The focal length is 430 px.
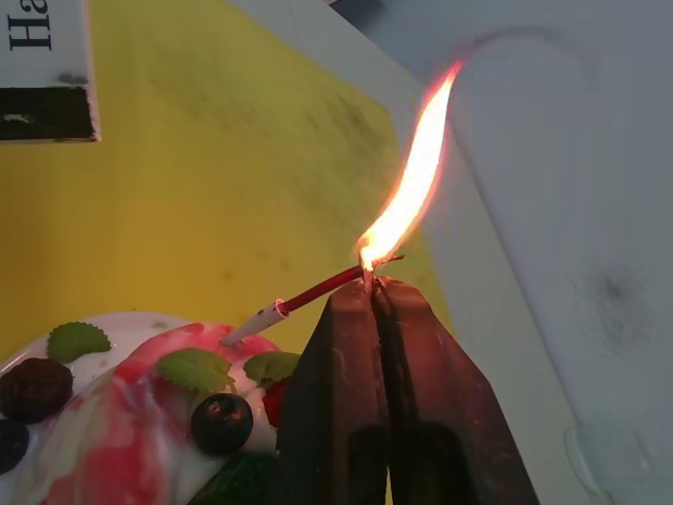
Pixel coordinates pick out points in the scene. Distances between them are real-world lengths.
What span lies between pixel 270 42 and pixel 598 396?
56.0 cm

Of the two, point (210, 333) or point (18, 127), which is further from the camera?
point (210, 333)

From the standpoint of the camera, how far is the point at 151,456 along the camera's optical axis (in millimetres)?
100

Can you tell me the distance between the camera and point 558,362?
56.4cm

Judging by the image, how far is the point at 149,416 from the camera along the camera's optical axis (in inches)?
4.11

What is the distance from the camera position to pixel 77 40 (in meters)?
0.093

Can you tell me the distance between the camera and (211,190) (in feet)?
0.815

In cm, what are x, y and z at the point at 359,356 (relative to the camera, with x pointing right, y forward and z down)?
(0.4, 6.8, 1.7)

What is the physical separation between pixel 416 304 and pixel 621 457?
51.3cm

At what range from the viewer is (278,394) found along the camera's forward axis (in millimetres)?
116

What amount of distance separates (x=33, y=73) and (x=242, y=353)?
0.290ft

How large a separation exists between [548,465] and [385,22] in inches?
35.58

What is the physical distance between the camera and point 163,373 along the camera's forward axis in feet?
0.369

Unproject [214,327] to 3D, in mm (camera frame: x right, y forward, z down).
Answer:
(-39, 136, 24)

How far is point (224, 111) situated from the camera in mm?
292

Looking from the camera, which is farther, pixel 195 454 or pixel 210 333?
pixel 210 333
